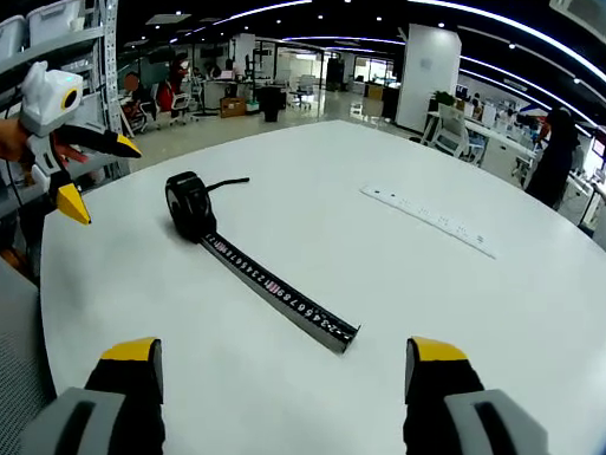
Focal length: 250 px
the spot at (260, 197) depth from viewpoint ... 43.8 centimetres
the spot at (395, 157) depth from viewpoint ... 70.3 centimetres
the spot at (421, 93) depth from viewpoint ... 427.5 centimetres
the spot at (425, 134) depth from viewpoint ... 273.0 centimetres
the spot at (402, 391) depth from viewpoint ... 18.1 centimetres
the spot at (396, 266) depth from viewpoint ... 32.0 centimetres
